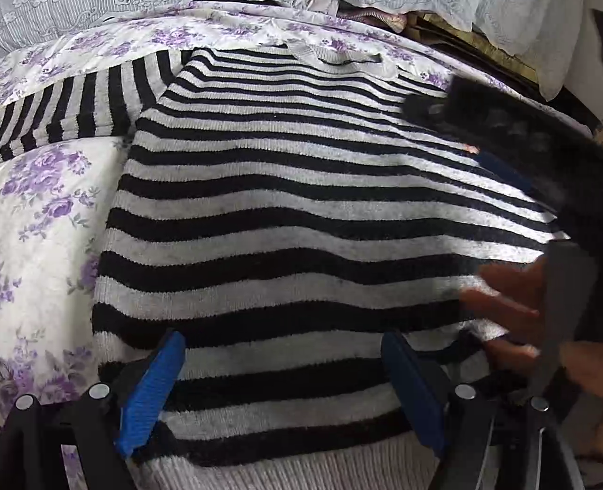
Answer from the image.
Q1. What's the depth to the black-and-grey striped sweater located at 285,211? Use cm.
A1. 16.3 cm

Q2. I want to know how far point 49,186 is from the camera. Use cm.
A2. 13.5 cm

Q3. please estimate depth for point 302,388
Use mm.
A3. 110 mm

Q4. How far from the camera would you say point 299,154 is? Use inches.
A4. 7.7 in

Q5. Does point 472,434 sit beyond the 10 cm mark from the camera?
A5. no

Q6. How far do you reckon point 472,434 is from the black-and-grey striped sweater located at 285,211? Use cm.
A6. 13.9 cm

